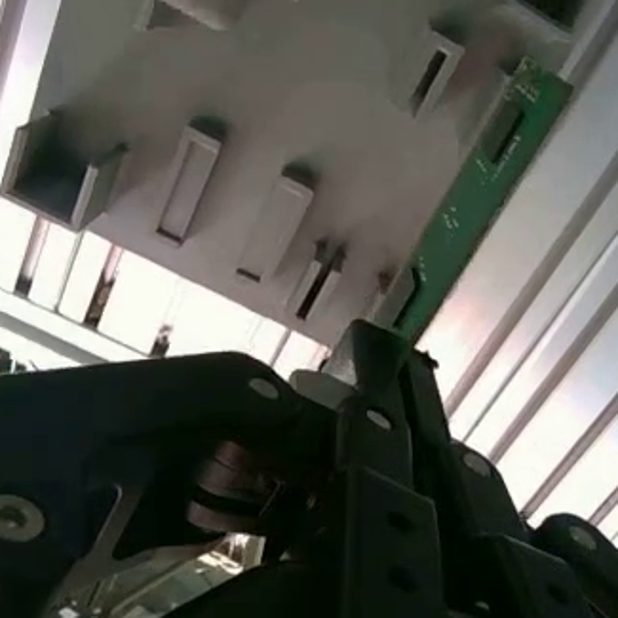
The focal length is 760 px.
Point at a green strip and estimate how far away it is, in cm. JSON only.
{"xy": [533, 101], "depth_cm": 14.9}
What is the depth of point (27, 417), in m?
0.087
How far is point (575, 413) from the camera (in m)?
0.424
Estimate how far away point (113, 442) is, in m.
0.092
